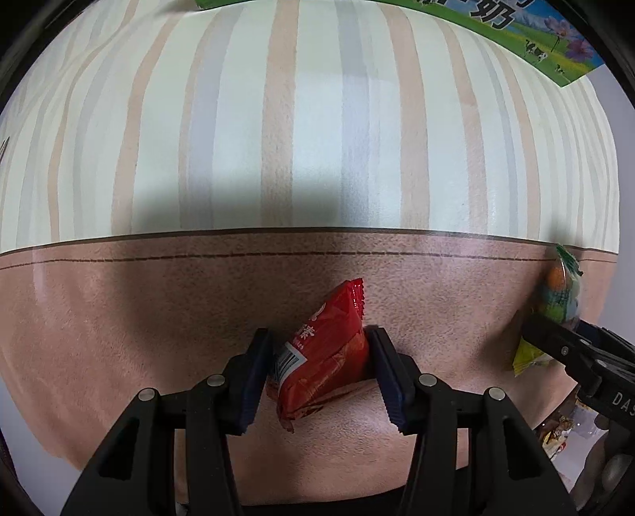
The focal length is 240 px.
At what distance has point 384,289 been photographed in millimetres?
114

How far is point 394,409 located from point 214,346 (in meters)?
0.091

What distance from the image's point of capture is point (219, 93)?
0.290ft

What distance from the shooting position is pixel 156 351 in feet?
0.362

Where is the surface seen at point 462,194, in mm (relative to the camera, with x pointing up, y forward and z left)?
(38, 108, -76)

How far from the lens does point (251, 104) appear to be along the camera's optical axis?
0.301 ft

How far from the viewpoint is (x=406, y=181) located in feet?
0.344

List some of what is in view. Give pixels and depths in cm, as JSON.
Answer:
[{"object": "red packet", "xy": [322, 354], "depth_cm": 8.8}]

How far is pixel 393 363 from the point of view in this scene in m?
0.079

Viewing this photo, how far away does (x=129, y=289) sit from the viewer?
0.104 metres

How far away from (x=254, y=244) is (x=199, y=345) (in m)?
0.062

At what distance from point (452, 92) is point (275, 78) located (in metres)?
0.096

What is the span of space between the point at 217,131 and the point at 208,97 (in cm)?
2.2

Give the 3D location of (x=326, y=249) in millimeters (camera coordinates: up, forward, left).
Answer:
(8, 108, -4)

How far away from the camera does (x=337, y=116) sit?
0.096 metres
